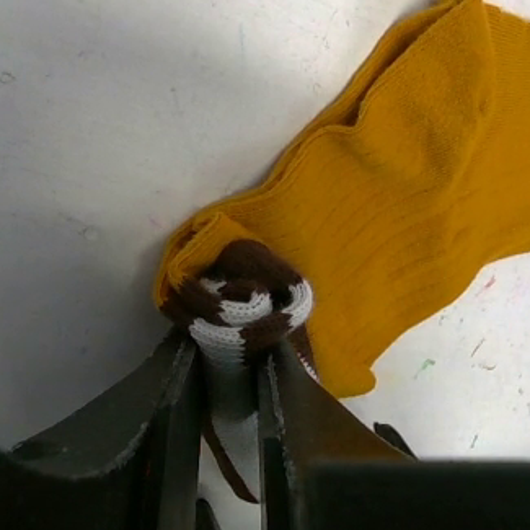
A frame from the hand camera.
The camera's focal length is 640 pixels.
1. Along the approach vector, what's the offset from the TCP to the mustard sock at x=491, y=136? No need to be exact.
Around 7 cm
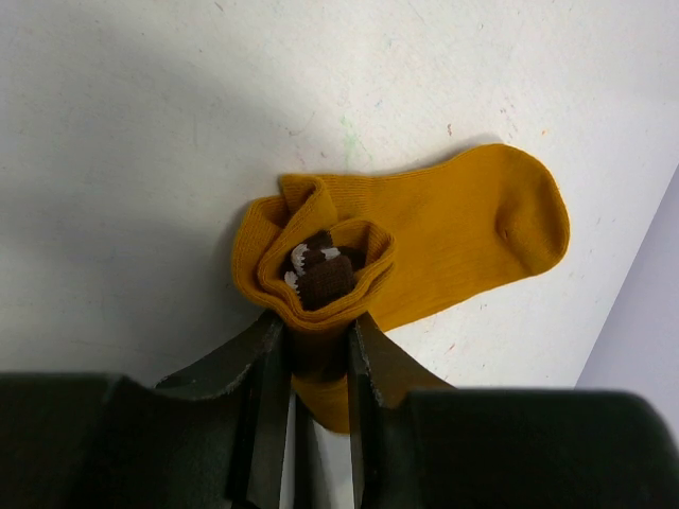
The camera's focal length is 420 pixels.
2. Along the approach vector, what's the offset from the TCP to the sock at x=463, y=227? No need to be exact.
Around 6 cm
